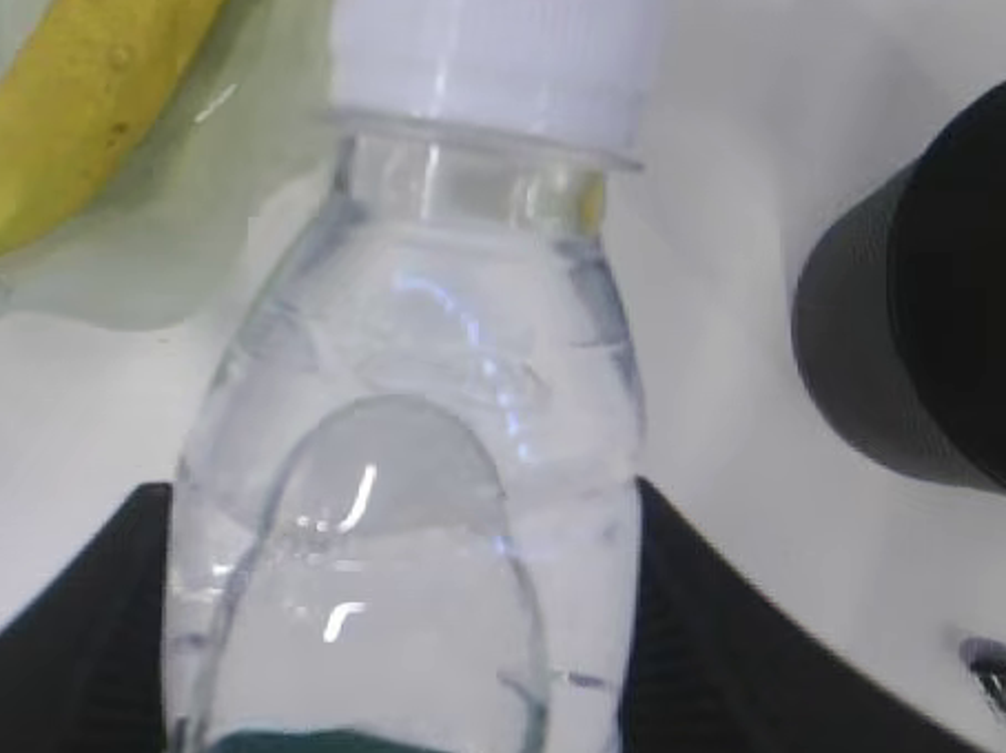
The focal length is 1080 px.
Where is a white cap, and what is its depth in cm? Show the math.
Location: (519, 34)
Edges: (338, 3), (656, 59)
Size in the image = sqrt((656 - 338)**2 + (59 - 3)**2) = 323 px
Physical size ~ 3.1 cm
Distance from the camera = focal length * physical size / size in the image = 1080 * 3.1 / 323 = 10.4 cm
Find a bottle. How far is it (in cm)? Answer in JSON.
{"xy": [430, 351], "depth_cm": 10.0}
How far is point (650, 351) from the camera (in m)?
0.30
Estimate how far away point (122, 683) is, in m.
0.09
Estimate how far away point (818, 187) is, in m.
0.30
